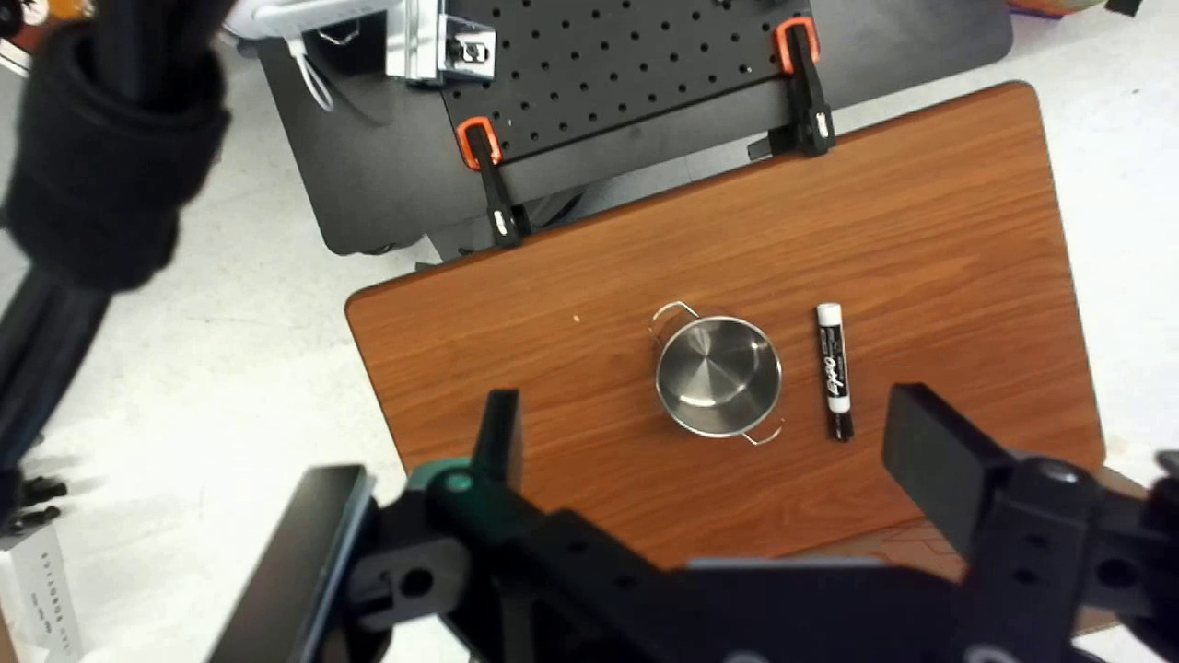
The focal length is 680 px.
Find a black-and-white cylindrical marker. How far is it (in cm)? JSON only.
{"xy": [833, 363], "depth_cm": 58.4}
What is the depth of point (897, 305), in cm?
58.3
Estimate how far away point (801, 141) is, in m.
0.575
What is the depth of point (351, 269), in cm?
147.0
